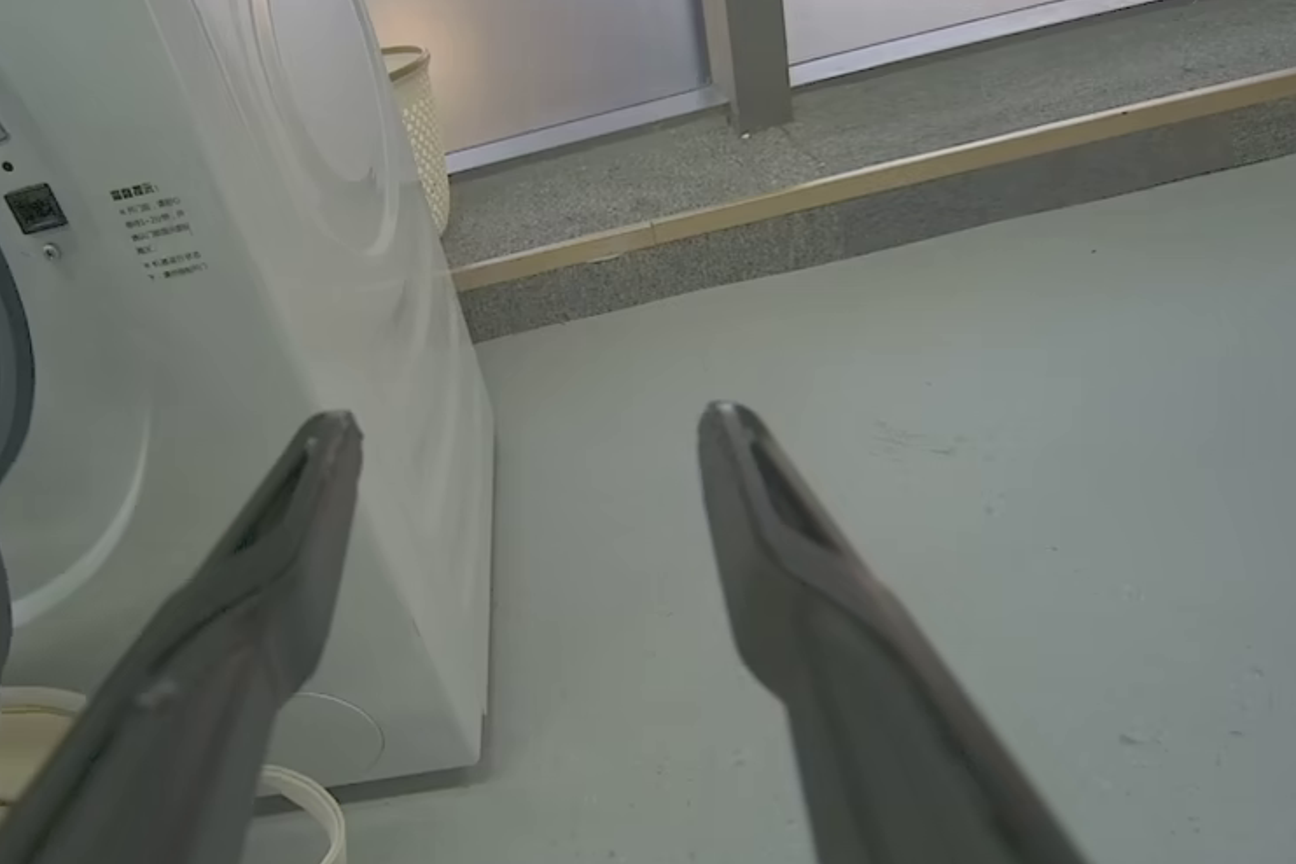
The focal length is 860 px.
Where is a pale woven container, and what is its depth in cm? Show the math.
Location: (413, 63)
Endpoints: (403, 47), (449, 199)
Apparent size = sqrt((449 - 403)**2 + (199 - 47)**2) = 159 px
Physical size ~ 22.3 cm
Distance = focal length * physical size / apparent size = 860 * 22.3 / 159 = 120.6 cm
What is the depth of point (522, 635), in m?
0.775
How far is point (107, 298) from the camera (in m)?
0.456
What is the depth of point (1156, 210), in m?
1.125
